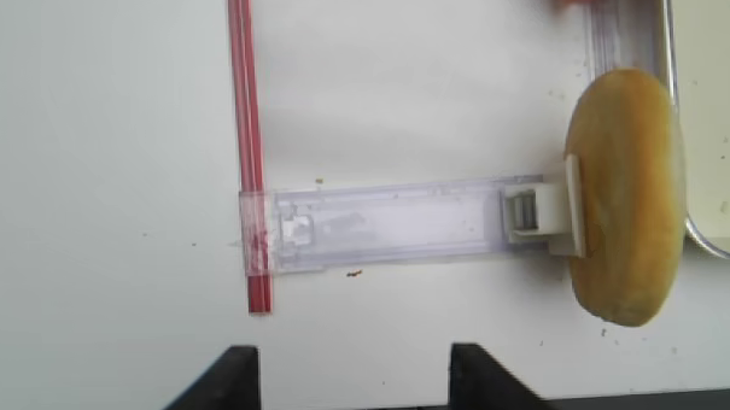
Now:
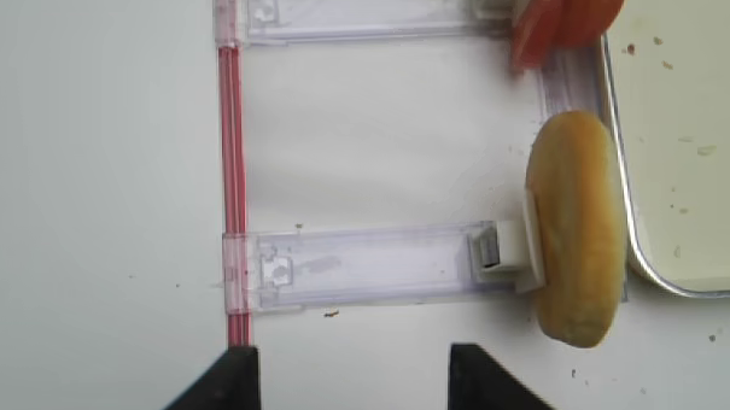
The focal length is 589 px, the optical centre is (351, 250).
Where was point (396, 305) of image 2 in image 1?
[422, 265]
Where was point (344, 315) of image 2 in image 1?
[368, 274]
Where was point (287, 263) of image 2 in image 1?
[308, 221]
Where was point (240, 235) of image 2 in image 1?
[258, 193]
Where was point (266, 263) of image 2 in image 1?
[285, 222]
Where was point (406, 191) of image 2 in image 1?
[434, 142]
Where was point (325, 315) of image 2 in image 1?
[348, 274]
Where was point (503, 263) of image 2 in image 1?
[541, 230]
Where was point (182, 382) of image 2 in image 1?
[204, 344]
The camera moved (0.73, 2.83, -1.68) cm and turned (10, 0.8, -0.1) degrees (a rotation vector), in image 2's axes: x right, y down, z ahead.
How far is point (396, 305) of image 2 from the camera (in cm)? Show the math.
Match in image 1: (422, 265)
Lens distortion: small
With the camera's turn undone = (422, 265) rotated by (-10, -0.8, 0.1) degrees = (415, 369)
Shift in y = 369 - 305 = 64 px
Pixels from centre = 369 - 250 = 119 px
Depth = (focal length * move down - pixels from centre * move ahead) / shift = (589 * 2.83 - 119 * (-1.68)) / 64 = (1666.87 - (-199.92)) / 64 = 1866.79 / 64 = 29.2 cm
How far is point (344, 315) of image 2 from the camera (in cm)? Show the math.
Match in image 1: (368, 274)
Lens distortion: small
With the camera's turn undone = (368, 274) rotated by (-10, -0.8, 0.1) degrees = (360, 379)
Shift in y = 379 - 315 = 64 px
Pixels from centre = 379 - 250 = 129 px
Depth = (focal length * move down - pixels from centre * move ahead) / shift = (589 * 2.83 - 129 * (-1.68)) / 64 = (1666.87 - (-216.72)) / 64 = 1883.59 / 64 = 29.4 cm
